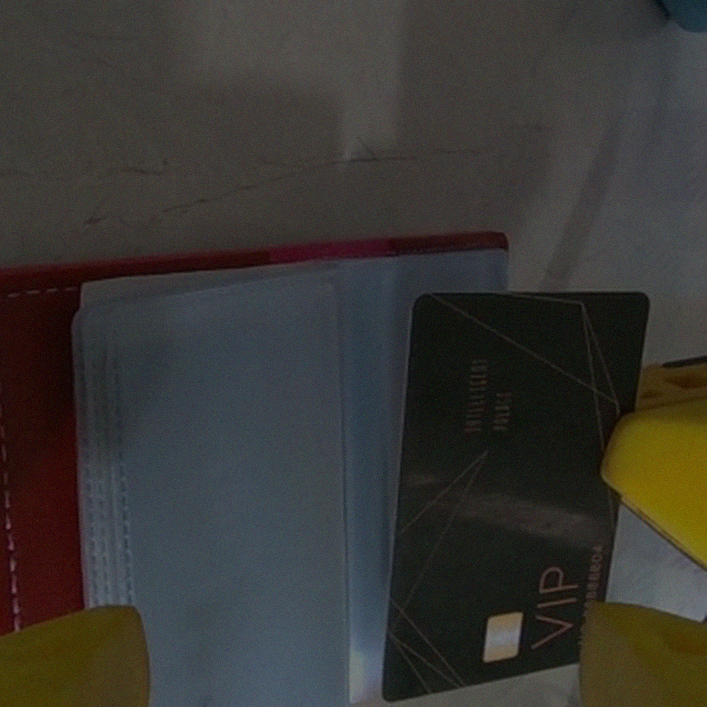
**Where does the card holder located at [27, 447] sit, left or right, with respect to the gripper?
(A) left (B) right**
A

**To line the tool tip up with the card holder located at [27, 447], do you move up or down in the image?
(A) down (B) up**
B

